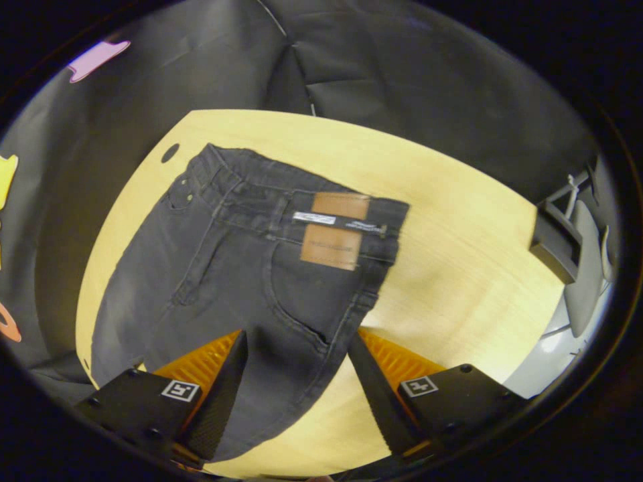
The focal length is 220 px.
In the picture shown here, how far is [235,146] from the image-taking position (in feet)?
0.89

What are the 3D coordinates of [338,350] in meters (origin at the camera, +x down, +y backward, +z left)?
(0.098, -0.151, -0.016)

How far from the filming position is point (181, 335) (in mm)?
180

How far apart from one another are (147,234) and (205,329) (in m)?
0.21

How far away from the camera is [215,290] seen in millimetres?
191

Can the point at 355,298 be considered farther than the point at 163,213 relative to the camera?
No

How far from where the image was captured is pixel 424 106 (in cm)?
53.7

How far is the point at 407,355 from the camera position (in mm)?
102

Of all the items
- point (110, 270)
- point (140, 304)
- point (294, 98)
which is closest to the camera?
point (140, 304)

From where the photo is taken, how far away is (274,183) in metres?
0.22

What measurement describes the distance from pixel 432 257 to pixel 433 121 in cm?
72.0

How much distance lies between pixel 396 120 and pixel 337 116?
0.761ft

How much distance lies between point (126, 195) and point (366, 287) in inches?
22.30

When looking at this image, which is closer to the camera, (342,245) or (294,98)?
(342,245)

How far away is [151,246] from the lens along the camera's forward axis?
9.59 inches

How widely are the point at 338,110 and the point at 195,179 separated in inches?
27.42

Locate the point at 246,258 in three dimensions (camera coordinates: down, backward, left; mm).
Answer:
(19, -194, 70)

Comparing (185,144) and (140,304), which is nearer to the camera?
(140,304)

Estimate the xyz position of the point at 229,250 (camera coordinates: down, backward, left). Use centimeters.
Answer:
(1.1, -20.1, 9.1)

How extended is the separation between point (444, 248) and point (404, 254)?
0.04 m

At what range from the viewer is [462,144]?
60.5 centimetres

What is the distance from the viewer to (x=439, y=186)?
0.18 m

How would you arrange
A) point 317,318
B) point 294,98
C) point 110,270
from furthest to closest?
point 294,98, point 110,270, point 317,318
